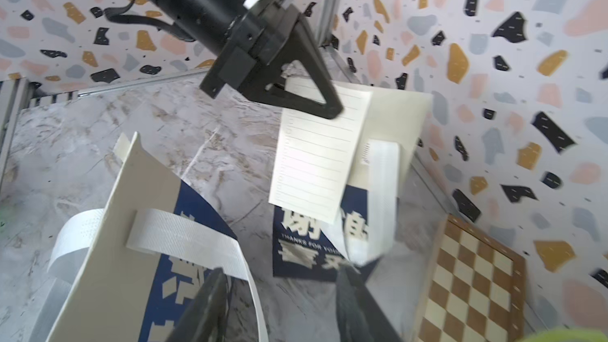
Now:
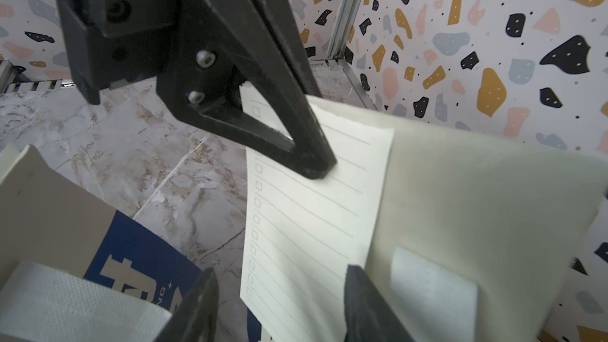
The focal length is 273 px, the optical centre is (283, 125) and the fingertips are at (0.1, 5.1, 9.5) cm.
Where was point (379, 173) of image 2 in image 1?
[364, 109]
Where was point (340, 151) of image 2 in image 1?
[345, 104]
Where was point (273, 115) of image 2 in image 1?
[313, 90]
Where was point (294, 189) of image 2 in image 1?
[316, 127]
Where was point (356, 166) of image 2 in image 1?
[353, 109]
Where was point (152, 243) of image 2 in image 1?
[204, 206]
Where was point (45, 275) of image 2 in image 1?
[160, 214]
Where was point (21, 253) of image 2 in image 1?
[138, 205]
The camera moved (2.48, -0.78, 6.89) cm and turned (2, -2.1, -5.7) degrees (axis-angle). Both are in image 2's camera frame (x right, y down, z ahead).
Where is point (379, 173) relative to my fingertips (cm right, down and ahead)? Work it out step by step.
Match in image 1: (364, 109)
Lens distortion: small, but non-square pixels can throw off triangulation
Estimated depth ~ 9.5 cm
Right of the camera ~ 3.4 cm
Down from the camera ~ 1.5 cm
From the fingertips = (right, down, depth) - fingertips = (3.4, 1.5, 9.5) - (0.1, 5.1, 9.5) = (3.3, -3.6, 0.0) cm
Is that point where the fingertips would close? no
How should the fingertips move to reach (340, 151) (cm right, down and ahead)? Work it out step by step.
Match in image 1: (345, 104)
Lens distortion: small, but non-square pixels can throw off triangulation
Estimated depth ~ 10.2 cm
Right of the camera = (x - centre x) * depth / focal length = (340 - 283) * 10.2 / 273 = 2.1 cm
Down from the camera = (y - centre y) * depth / focal length = (151 - 125) * 10.2 / 273 = 1.0 cm
From the fingertips = (right, down, depth) - fingertips = (2.1, 1.0, 10.2) - (0.1, 5.1, 9.5) = (2.0, -4.1, 0.7) cm
Is that point where the fingertips would close? no
